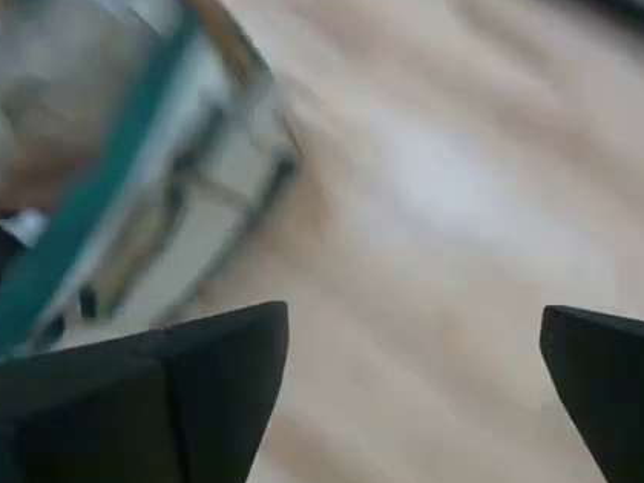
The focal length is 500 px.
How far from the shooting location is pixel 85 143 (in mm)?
302

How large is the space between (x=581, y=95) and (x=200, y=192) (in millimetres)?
240

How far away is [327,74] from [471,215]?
14.1 cm

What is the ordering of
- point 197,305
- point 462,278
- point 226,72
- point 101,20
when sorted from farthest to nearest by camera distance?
point 197,305, point 462,278, point 101,20, point 226,72

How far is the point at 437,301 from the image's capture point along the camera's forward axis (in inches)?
12.11

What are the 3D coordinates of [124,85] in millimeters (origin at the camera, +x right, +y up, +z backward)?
(-113, 90, -298)

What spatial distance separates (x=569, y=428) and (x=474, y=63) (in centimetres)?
23.6

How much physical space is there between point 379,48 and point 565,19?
0.405ft

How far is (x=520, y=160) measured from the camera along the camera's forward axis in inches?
12.07

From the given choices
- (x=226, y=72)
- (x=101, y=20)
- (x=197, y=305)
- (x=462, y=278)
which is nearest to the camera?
(x=226, y=72)

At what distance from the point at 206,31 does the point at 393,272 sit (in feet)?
0.574

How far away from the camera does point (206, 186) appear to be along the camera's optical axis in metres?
0.263

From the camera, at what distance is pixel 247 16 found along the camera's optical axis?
37.2cm

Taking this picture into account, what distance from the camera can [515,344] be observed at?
0.957ft

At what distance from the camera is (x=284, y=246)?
33.9 cm

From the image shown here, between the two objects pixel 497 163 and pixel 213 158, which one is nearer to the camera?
pixel 213 158

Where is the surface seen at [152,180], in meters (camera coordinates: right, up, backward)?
(-0.075, 0.028, -0.232)

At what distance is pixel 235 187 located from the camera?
0.284 metres

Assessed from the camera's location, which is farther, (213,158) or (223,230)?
(223,230)

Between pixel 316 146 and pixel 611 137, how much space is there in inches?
7.46

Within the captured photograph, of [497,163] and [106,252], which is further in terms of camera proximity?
[497,163]

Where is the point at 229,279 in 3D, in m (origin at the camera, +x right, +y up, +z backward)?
(-0.062, -0.026, -0.346)

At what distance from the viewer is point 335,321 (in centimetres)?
32.3
